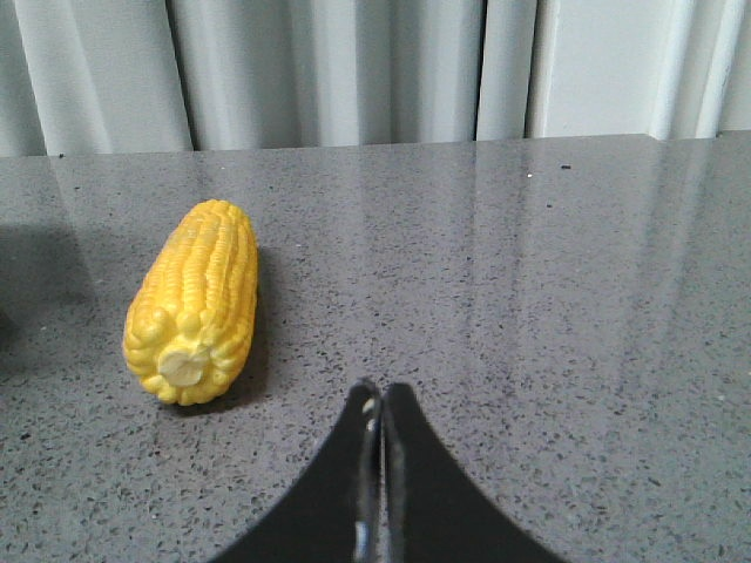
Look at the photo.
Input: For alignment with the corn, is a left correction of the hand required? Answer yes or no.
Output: Yes.
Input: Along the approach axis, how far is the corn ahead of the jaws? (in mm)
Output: 102 mm.
